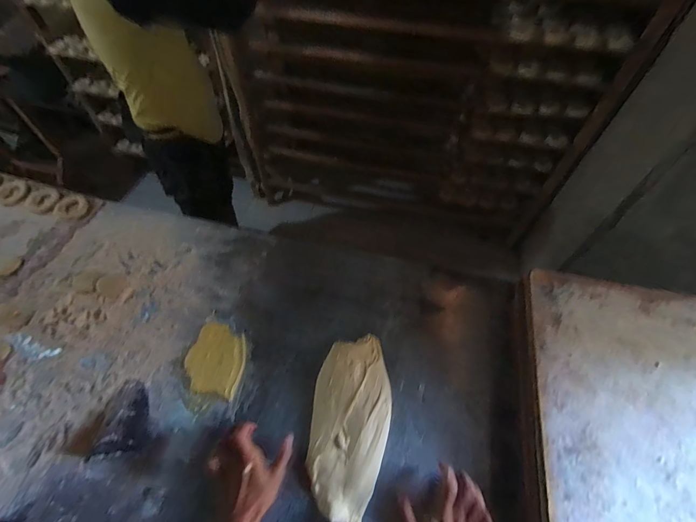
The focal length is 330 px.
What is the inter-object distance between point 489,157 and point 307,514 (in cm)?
157.7

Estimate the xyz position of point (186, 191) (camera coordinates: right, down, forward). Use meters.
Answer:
(-0.624, -0.270, 1.284)

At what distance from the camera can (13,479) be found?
551mm

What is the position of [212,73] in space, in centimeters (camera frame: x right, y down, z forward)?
(-60.9, -84.3, 149.3)

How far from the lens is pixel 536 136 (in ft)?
4.607

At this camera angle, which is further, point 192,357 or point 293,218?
point 293,218

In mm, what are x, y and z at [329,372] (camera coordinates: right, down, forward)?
(-34, 205, 609)

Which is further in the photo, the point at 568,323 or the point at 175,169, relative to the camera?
the point at 175,169

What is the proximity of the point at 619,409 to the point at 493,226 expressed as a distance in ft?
4.424

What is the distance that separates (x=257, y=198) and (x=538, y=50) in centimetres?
152.7

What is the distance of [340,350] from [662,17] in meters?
1.396

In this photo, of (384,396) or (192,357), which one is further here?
(192,357)

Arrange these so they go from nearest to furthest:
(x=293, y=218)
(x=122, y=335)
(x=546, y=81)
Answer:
(x=122, y=335) → (x=546, y=81) → (x=293, y=218)

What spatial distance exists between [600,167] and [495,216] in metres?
0.502

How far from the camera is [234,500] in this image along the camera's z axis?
484 mm

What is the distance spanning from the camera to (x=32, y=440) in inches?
23.00

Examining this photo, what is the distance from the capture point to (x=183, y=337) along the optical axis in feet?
2.204

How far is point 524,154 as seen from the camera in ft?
4.862

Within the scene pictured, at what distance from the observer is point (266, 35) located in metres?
1.386

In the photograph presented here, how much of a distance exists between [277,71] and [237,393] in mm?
1469

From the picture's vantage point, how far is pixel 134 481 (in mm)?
545

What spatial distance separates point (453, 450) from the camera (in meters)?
0.557

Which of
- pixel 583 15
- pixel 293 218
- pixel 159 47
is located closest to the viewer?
pixel 159 47
